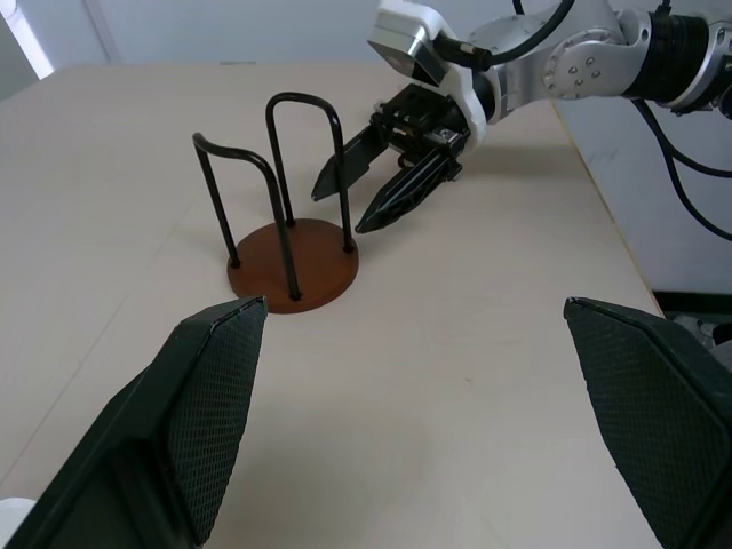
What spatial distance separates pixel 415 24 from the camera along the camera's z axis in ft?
0.89

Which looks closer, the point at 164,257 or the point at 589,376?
the point at 589,376

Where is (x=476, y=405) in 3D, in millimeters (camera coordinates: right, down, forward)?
(65, 77, 268)

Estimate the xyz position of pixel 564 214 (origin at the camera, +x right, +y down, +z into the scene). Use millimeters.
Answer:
(173, -55, 393)

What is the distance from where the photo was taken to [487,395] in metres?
0.27

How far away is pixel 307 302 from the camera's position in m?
0.33

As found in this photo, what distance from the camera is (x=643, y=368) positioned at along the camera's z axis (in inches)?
2.95

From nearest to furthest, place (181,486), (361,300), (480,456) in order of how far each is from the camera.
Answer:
(181,486), (480,456), (361,300)

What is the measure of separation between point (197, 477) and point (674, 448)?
72mm

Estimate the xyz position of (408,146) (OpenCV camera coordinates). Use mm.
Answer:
(31, -95, 330)

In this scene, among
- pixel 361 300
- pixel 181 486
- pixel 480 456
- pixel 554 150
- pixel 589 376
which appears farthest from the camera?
pixel 554 150

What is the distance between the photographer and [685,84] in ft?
1.06

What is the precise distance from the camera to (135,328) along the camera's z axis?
32.8 cm

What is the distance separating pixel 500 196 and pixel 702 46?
17.4cm

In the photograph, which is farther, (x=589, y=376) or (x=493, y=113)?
(x=493, y=113)

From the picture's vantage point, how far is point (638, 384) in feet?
0.25

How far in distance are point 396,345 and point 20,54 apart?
105.7 cm

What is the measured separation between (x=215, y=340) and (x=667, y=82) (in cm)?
38.4

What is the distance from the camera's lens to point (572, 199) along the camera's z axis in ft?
1.34

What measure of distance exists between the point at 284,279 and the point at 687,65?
0.33 meters

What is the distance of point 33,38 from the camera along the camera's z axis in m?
0.93

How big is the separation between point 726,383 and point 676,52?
13.65 inches
